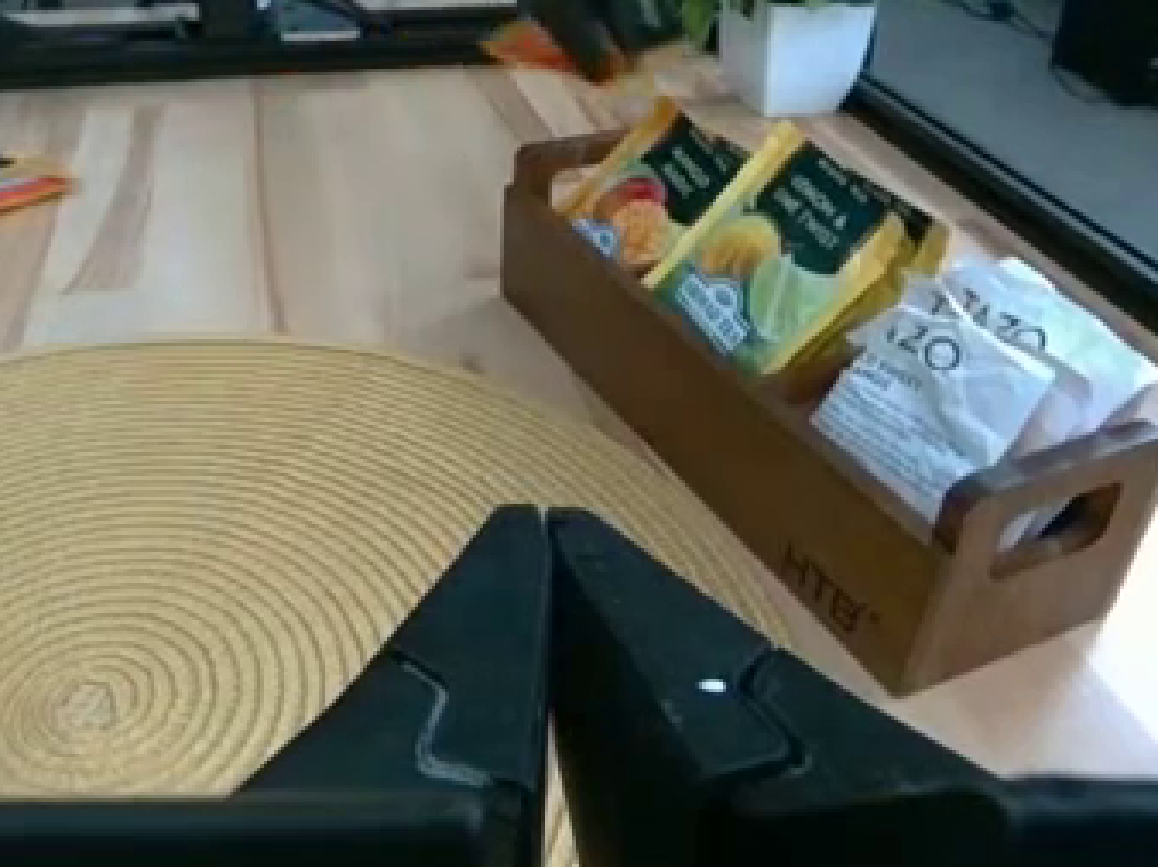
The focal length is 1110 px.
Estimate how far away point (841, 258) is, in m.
0.337
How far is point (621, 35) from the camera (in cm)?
38.2
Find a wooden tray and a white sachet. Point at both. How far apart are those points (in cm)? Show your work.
Wooden tray: at (937, 601), depth ≈ 27.6 cm
White sachet: at (930, 402), depth ≈ 29.7 cm
Difference in the image plane ≈ 5.0 cm
Depth difference = 29.7 − 27.6 = 2.1 cm
Distance = √(difference in the image plane² + depth difference²) = √(5.0² + 2.1²) = 5.4 cm
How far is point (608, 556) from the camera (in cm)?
9.2
